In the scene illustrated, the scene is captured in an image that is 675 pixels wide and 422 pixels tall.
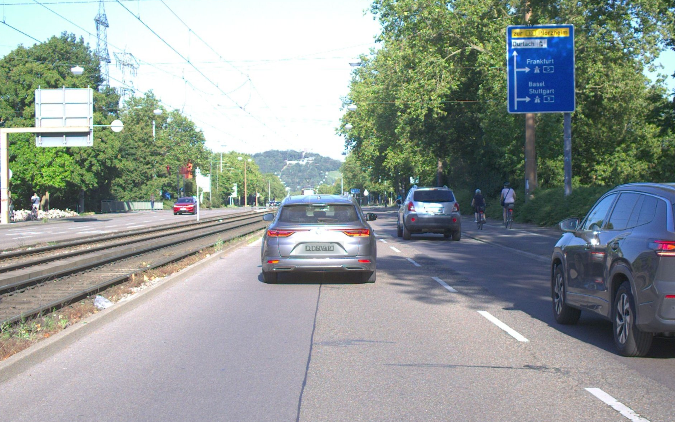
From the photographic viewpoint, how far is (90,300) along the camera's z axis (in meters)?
17.9

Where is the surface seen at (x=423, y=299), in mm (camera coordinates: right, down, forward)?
(1190, 1224, 17015)

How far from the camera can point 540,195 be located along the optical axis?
55.2m

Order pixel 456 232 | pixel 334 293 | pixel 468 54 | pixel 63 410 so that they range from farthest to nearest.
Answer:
pixel 468 54 > pixel 456 232 > pixel 334 293 > pixel 63 410

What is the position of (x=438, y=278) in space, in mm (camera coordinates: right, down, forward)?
(1729, 1151, 21027)

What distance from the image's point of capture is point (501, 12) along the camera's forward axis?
69930 millimetres

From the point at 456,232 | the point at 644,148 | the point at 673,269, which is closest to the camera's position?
the point at 673,269

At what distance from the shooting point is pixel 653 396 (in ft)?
30.6

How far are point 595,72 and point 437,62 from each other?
24.7 ft

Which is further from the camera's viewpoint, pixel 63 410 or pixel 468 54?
pixel 468 54

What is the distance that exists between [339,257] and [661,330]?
831 cm

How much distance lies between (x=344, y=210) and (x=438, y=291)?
185 cm

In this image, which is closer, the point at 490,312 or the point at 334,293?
the point at 490,312

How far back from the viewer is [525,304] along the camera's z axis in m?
16.8

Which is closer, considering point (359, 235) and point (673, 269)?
point (673, 269)

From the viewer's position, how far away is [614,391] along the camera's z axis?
9552mm

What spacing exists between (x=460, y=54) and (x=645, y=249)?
48677 millimetres

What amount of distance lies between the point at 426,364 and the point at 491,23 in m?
54.7

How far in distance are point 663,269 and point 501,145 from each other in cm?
5702

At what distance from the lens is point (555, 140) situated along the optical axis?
58.4 m

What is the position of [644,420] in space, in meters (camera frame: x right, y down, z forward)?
(2.08, 1.41, 8.29)

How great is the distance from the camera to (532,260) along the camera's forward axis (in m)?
27.4

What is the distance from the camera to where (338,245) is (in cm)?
1832
